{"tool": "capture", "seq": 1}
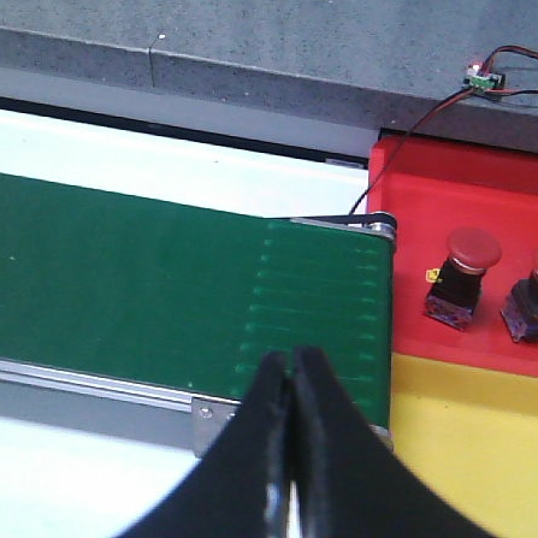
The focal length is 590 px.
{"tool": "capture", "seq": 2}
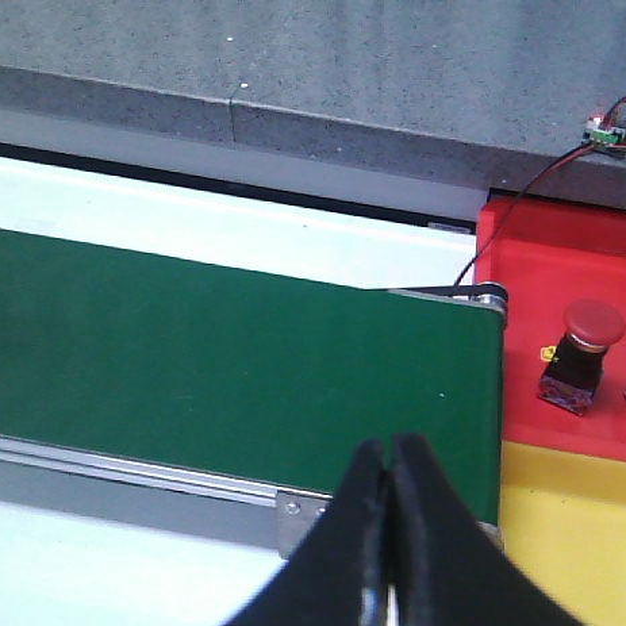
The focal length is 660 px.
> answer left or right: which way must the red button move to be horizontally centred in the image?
left
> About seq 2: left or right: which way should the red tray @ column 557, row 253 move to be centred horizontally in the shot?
left
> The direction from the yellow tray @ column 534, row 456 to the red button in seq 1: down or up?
up
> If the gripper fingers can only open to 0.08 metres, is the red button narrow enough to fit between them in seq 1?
yes
